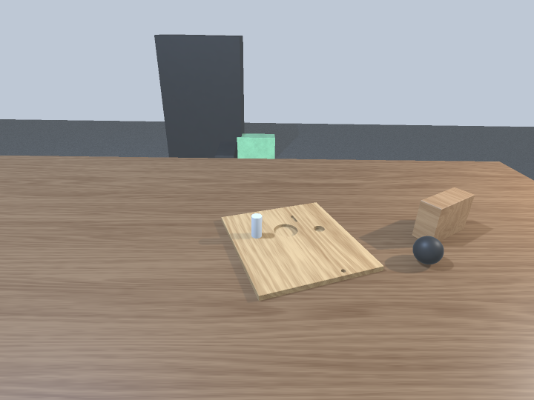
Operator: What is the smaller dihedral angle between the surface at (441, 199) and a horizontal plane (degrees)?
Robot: 0°.
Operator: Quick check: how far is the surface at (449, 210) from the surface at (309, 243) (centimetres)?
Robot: 23.1 centimeters.
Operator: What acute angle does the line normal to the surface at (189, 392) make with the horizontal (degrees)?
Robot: 90°.
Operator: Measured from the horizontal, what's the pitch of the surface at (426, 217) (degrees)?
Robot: 90°.
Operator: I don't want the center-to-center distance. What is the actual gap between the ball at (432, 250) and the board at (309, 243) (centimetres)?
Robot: 5.5 centimeters.
